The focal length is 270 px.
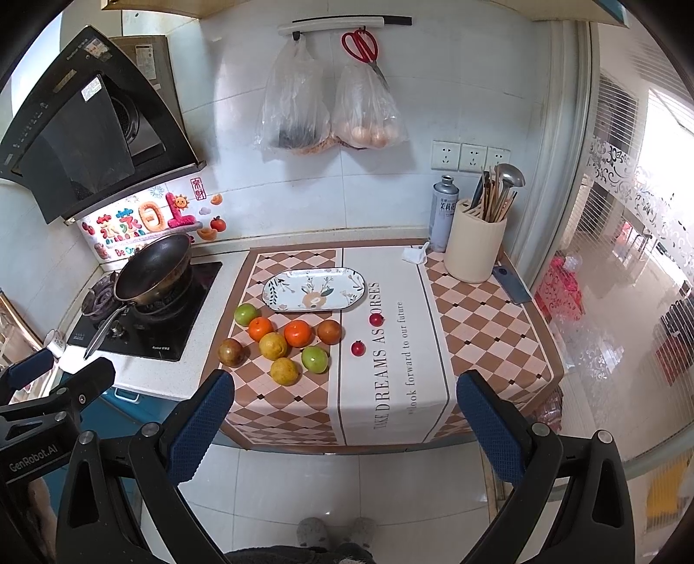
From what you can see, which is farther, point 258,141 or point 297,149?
point 297,149

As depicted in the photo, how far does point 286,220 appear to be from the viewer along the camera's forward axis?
2.796 feet

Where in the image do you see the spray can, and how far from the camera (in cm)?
(444, 213), 72.9 cm

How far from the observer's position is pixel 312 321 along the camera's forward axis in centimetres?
66.6

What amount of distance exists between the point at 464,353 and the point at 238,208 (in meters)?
0.80

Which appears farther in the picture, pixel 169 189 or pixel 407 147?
pixel 169 189

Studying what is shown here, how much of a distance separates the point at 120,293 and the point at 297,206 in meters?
0.64

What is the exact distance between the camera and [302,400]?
517mm

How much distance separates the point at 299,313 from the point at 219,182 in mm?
498

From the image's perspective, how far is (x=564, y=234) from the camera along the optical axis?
639mm

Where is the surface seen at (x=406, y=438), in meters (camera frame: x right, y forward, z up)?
(0.165, 0.637, -0.390)

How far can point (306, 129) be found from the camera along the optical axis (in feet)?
1.80

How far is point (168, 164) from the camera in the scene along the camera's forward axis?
22.93 inches

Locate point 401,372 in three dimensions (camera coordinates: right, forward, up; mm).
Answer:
(120, 548, -167)

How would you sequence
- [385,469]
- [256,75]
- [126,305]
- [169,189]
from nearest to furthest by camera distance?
1. [256,75]
2. [126,305]
3. [169,189]
4. [385,469]

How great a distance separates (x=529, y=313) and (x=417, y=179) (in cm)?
51.5

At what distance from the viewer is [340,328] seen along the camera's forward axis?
1.986 ft

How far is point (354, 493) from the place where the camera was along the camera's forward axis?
95.3 cm
